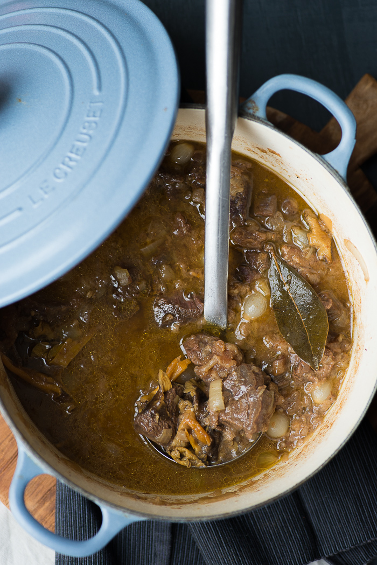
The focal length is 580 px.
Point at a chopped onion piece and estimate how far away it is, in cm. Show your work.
Position in the image: (216, 396)
Endpoints: (215, 411), (216, 378)
Size in the image = √((216 - 215)² + (411 - 378)²) = 33 px
Physical size ≈ 2.1 cm
Distance = focal length · physical size / size in the image = 580 · 2.1 / 33 = 36.9 cm
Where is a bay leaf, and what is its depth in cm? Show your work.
Position in the image: (297, 310)
Endpoints: (270, 243), (318, 368)
Size in the image = √((318 - 270)² + (368 - 243)²) = 134 px
Physical size ≈ 8.6 cm
Distance = focal length · physical size / size in the image = 580 · 8.6 / 134 = 37.2 cm
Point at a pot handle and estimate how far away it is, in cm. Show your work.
Position in the image: (47, 535)
Endpoints: (11, 485), (106, 543)
Size in the image = √((106 - 11)² + (543 - 485)²) = 111 px
Physical size ≈ 6.4 cm
Distance = focal length · physical size / size in the image = 580 · 6.4 / 111 = 33.4 cm
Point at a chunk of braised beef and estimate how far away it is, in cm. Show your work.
Position in the image: (248, 401)
Endpoints: (248, 365), (248, 438)
Size in the image = 438 - 365 = 73 px
Physical size ≈ 4.6 cm
Distance = focal length · physical size / size in the image = 580 · 4.6 / 73 = 36.5 cm
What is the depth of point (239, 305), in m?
0.385
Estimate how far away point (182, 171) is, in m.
0.392
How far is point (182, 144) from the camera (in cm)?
39.1
